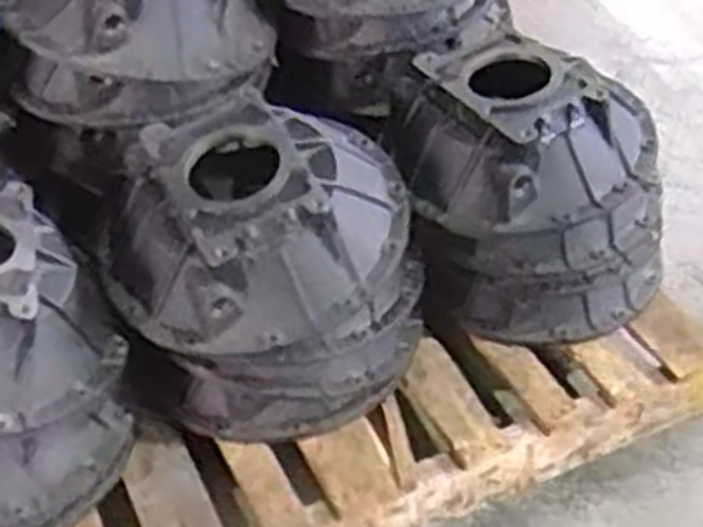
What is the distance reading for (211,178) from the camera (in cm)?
137.8

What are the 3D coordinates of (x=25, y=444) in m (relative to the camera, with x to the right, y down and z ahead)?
(-0.362, 0.203, 1.235)

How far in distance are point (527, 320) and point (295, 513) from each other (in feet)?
1.386

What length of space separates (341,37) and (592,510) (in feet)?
2.536

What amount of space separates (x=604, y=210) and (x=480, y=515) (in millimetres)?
432

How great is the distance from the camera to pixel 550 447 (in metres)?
1.396

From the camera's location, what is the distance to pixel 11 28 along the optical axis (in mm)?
1454

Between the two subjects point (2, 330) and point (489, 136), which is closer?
point (2, 330)

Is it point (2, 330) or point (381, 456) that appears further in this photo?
point (381, 456)

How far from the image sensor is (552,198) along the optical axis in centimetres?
134.3

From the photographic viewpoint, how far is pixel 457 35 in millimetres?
1607

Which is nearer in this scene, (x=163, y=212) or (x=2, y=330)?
(x=2, y=330)

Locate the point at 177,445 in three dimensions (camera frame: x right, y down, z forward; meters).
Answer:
(-0.222, 0.235, 1.399)

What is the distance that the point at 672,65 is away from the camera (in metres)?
2.221

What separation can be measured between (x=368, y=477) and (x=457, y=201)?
370 millimetres

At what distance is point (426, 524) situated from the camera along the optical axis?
4.501 ft

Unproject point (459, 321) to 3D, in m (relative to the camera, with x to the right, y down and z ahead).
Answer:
(0.155, 0.083, 1.513)

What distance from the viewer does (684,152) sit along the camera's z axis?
2.052 metres

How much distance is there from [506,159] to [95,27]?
1.856 ft

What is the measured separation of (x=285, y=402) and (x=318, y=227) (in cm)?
24.4

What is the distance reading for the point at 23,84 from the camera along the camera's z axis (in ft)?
4.870
